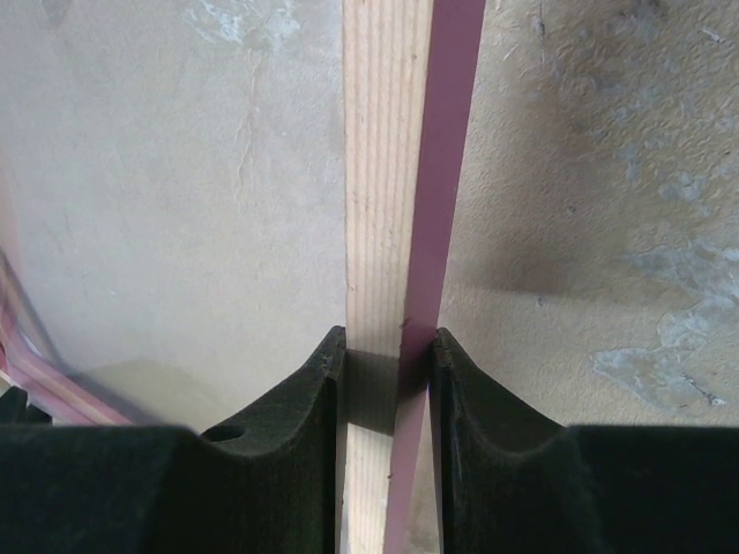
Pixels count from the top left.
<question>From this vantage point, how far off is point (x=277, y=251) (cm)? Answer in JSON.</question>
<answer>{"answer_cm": 20.1}</answer>
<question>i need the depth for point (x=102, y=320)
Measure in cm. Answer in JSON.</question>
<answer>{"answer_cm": 31.2}</answer>
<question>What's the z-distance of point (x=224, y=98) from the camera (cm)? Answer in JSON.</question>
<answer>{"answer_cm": 17.5}</answer>
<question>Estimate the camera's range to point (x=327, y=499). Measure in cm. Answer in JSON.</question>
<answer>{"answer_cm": 8.8}</answer>
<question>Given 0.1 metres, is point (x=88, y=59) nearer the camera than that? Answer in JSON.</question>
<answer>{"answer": false}</answer>
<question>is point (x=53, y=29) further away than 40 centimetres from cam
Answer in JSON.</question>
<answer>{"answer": false}</answer>
